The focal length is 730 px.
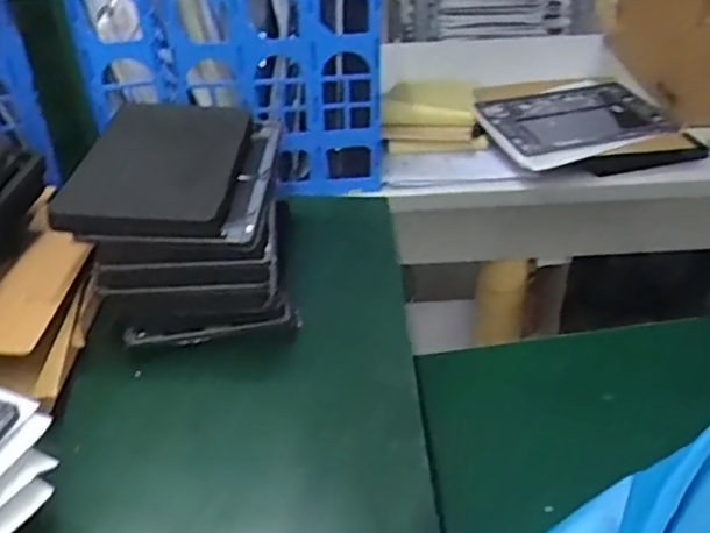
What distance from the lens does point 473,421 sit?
39.33 inches

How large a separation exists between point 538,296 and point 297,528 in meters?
0.89

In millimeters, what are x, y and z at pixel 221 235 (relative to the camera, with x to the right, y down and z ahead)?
(-123, -28, 678)

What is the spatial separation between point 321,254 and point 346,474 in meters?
0.28

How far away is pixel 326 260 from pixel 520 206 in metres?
0.34

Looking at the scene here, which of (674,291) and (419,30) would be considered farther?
(419,30)

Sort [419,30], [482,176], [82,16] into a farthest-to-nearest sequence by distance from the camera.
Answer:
[419,30] → [482,176] → [82,16]

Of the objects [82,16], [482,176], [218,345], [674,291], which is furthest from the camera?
[674,291]

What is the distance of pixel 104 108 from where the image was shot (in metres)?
0.89

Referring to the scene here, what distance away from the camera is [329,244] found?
855 millimetres

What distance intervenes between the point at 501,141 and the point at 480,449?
42.5 centimetres

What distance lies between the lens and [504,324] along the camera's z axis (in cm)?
142.3

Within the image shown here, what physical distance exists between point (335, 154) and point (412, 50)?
540 mm

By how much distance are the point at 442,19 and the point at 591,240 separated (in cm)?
109.3

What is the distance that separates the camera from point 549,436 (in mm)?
992

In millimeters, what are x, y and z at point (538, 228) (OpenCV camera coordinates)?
(278, -57, 1111)

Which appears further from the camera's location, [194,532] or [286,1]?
[286,1]

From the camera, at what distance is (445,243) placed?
1136 millimetres

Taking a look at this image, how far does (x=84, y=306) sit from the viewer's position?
0.71 metres

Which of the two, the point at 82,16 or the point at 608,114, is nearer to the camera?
the point at 82,16

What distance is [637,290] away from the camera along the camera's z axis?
1259 millimetres

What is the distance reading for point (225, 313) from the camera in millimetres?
733

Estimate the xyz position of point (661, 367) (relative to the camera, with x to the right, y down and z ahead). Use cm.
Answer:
(43.0, 14.1, 102.8)
